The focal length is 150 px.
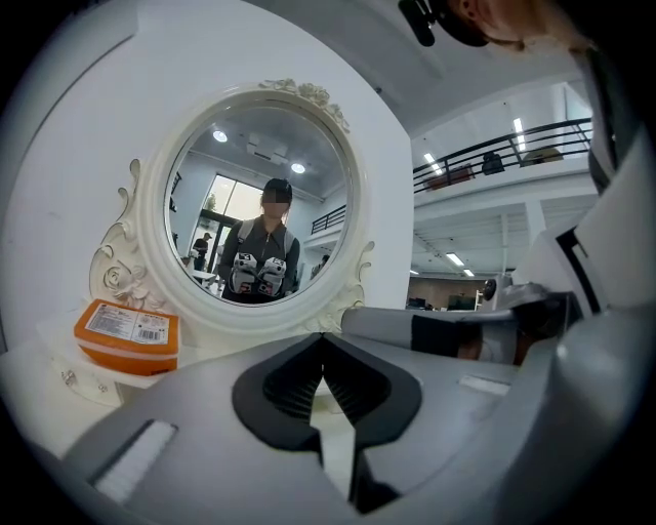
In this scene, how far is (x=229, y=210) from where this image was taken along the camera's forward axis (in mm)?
293

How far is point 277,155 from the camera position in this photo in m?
0.347

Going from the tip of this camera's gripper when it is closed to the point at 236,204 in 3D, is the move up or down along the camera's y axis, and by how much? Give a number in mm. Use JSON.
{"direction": "up", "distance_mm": 178}

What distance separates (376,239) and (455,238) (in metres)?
3.525

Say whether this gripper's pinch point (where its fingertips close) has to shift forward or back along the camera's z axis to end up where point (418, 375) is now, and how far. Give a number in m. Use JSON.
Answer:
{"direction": "back", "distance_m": 0.059}

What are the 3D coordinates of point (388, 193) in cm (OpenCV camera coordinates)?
(25.2, -26.2, 53.9)

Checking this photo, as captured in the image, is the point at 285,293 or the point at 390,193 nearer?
the point at 285,293

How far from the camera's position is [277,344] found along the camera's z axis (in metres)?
0.087

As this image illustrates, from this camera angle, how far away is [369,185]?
434 mm

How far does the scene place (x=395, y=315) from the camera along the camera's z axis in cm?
7.7

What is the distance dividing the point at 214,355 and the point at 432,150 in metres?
4.618

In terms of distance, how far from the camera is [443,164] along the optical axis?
7.367ft

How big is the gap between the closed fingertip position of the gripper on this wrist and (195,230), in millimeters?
321

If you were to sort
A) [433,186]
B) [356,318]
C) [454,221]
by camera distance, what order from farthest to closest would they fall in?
[433,186] → [454,221] → [356,318]

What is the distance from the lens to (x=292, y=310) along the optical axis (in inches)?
12.19

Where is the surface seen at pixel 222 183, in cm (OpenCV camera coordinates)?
(-22.0, -17.2, 28.3)

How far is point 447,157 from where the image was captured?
6.805 feet

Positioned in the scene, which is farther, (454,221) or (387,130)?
(454,221)

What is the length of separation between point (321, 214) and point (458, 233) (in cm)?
339.0

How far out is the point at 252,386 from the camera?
48 millimetres

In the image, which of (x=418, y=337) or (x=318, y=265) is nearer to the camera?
(x=418, y=337)

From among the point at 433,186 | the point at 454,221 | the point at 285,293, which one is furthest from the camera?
the point at 433,186

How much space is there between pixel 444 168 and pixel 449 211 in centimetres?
111.6

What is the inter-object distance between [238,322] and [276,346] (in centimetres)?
22.4

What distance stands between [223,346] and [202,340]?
4.3cm

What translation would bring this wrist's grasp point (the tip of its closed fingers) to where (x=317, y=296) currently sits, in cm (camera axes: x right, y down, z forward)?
(-2.2, 2.6, 23.0)

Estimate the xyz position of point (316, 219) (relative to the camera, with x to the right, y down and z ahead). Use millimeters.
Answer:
(-19, -109, 397)
